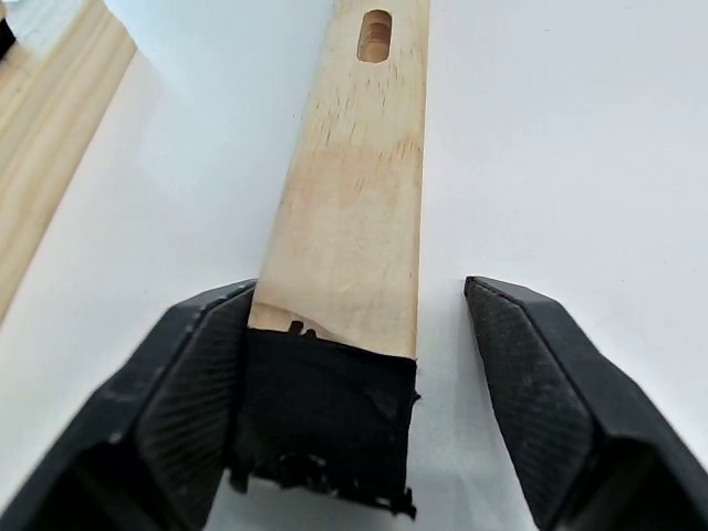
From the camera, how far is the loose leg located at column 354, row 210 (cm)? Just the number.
9.2

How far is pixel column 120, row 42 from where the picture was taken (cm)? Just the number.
15.7

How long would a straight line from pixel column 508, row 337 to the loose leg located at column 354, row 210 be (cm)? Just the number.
5.0

